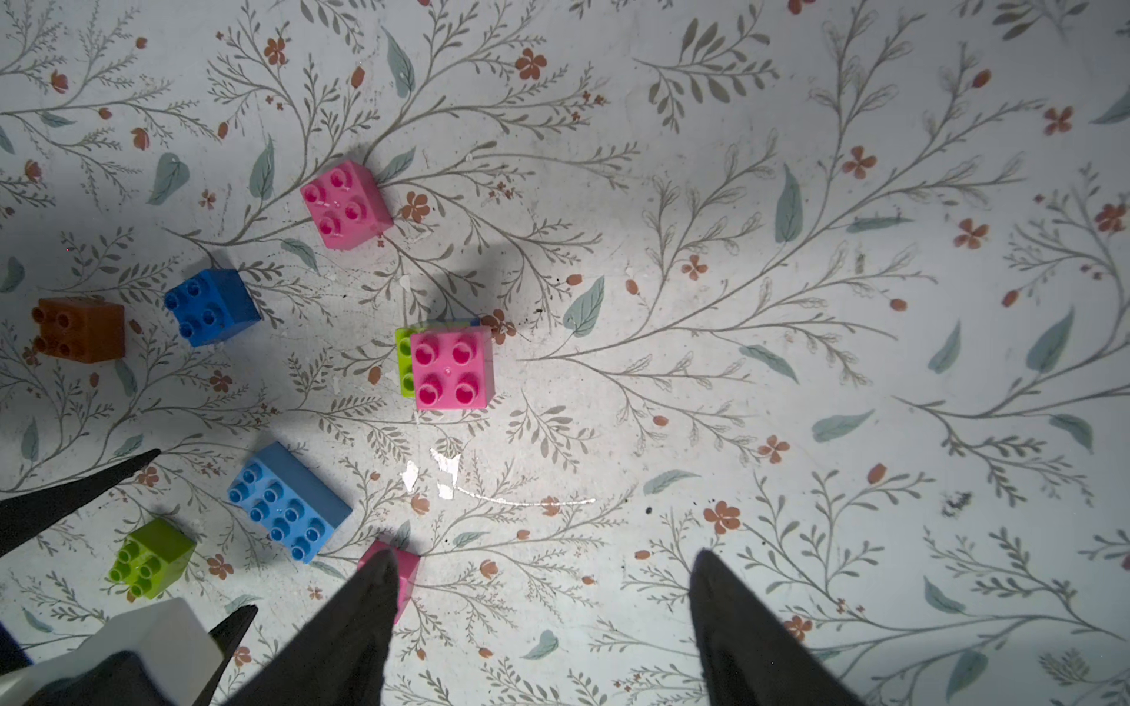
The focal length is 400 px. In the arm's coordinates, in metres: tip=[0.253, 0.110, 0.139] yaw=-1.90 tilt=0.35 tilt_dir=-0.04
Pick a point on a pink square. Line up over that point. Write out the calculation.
Pink square: at (343, 199)
Spot straight below the gripper: (575, 409)
Offset right in the picture ≈ -0.119 m
Offset up in the picture ≈ 0.105 m
Picture right, in the arm's axes = (cos(yaw), sin(yaw)) = (cos(-1.90), sin(-1.90)) = (-0.323, -0.946)
Picture up, in the arm's axes = (-sin(yaw), cos(yaw)) = (0.946, -0.323)
Move = offset right × picture right + offset up × picture up = -0.119 × (-0.323, -0.946) + 0.105 × (0.946, -0.323) = (0.138, 0.079) m
New position = tip + move = (0.253, 0.110) + (0.138, 0.079) = (0.391, 0.189) m
Length of the move = √(0.138² + 0.079²) = 0.159 m
Lined up before the move (within 0.02 m)? 0.159 ≥ 0.02, so no
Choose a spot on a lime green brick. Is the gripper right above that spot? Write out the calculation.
Lime green brick: at (155, 555)
Spot straight below the gripper: (575, 409)
Offset right in the picture ≈ -0.263 m
Offset up in the picture ≈ -0.095 m
Picture right, in the arm's axes = (cos(yaw), sin(yaw)) = (cos(-1.90), sin(-1.90)) = (-0.323, -0.946)
Picture up, in the arm's axes = (-sin(yaw), cos(yaw)) = (0.946, -0.323)
Move = offset right × picture right + offset up × picture up = -0.263 × (-0.323, -0.946) + (-0.095) × (0.946, -0.323) = (-0.005, 0.279) m
New position = tip + move = (0.253, 0.110) + (-0.005, 0.279) = (0.248, 0.389) m
Length of the move = √((-0.005)² + 0.279²) = 0.279 m
Lined up (within 0.02 m)? 0.279 ≥ 0.02, so no
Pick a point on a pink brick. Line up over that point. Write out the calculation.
Pink brick: at (414, 560)
Spot straight below the gripper: (575, 409)
Offset right in the picture ≈ -0.100 m
Offset up in the picture ≈ -0.095 m
Picture right, in the arm's axes = (cos(yaw), sin(yaw)) = (cos(-1.90), sin(-1.90)) = (-0.323, -0.946)
Picture up, in the arm's axes = (-sin(yaw), cos(yaw)) = (0.946, -0.323)
Move = offset right × picture right + offset up × picture up = -0.100 × (-0.323, -0.946) + (-0.095) × (0.946, -0.323) = (-0.058, 0.125) m
New position = tip + move = (0.253, 0.110) + (-0.058, 0.125) = (0.195, 0.235) m
Length of the move = √((-0.058)² + 0.125²) = 0.138 m
Lined up before the move (within 0.02 m)? 0.138 ≥ 0.02, so no
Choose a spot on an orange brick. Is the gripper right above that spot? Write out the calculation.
Orange brick: at (80, 325)
Spot straight below the gripper: (575, 409)
Offset right in the picture ≈ -0.287 m
Offset up in the picture ≈ 0.042 m
Picture right, in the arm's axes = (cos(yaw), sin(yaw)) = (cos(-1.90), sin(-1.90)) = (-0.323, -0.946)
Picture up, in the arm's axes = (-sin(yaw), cos(yaw)) = (0.946, -0.323)
Move = offset right × picture right + offset up × picture up = -0.287 × (-0.323, -0.946) + 0.042 × (0.946, -0.323) = (0.132, 0.258) m
New position = tip + move = (0.253, 0.110) + (0.132, 0.258) = (0.385, 0.368) m
Length of the move = √(0.132² + 0.258²) = 0.290 m
Lined up (within 0.02 m)? 0.290 ≥ 0.02, so no
